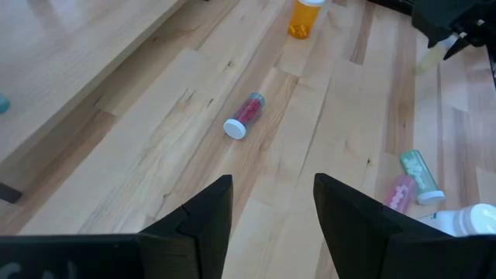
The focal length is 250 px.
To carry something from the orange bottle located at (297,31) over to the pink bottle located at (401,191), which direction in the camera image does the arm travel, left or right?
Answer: right
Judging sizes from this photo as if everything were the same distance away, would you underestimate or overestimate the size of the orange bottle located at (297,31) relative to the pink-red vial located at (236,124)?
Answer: underestimate
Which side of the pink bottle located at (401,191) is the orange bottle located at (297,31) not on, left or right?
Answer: right
